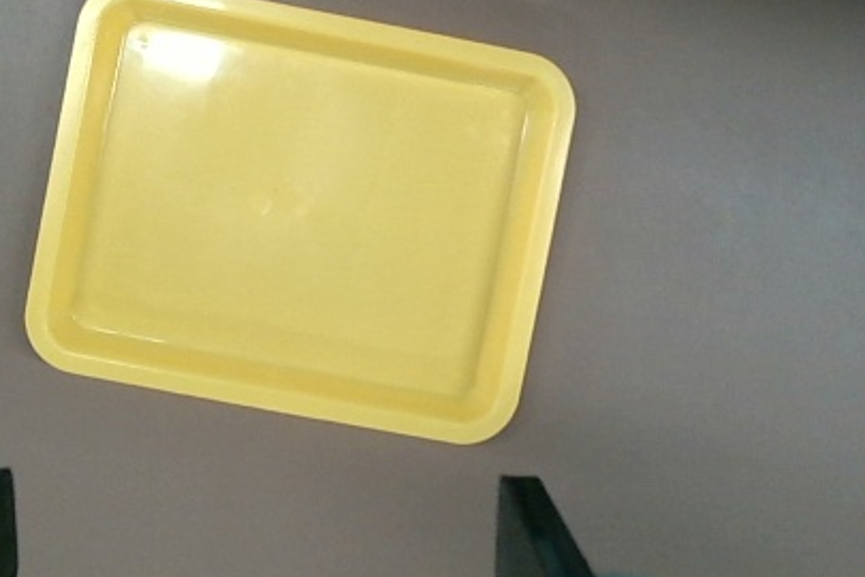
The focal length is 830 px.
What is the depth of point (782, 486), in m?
0.585
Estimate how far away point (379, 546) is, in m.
0.579
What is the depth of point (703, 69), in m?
0.579
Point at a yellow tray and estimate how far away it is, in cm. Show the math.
Position in the image: (302, 199)
Edge pixels: (53, 165), (546, 259)
Apparent size = √((546 − 53)² + (259 − 165)²) = 502 px
Actual size ≈ 33.4 cm
Distance = focal length × actual size / apparent size = 830 × 33.4 / 502 = 55.2 cm
